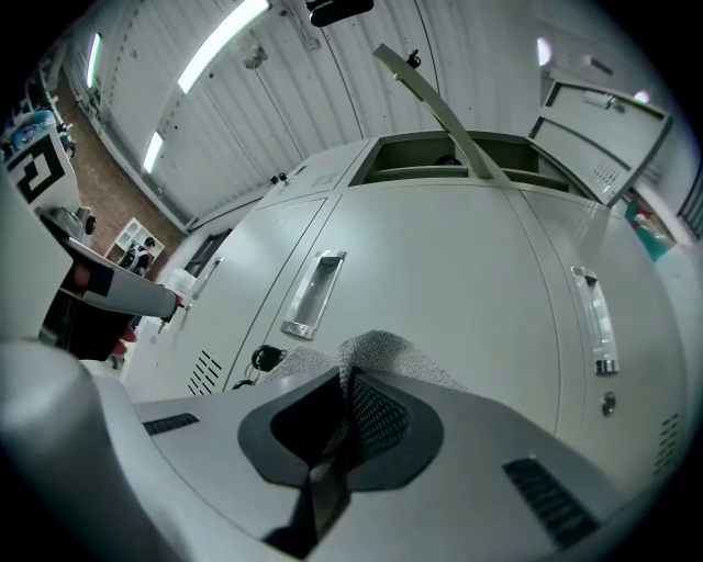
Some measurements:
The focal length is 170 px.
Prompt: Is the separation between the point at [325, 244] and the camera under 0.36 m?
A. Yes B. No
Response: A.

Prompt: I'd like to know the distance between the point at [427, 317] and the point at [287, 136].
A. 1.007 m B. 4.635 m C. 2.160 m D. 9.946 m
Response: C.

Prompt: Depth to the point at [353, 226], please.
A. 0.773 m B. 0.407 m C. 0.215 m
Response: C.

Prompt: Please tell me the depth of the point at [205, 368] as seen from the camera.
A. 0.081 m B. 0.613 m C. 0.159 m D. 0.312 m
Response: C.

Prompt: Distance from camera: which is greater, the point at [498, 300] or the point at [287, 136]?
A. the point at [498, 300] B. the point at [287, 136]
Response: B.

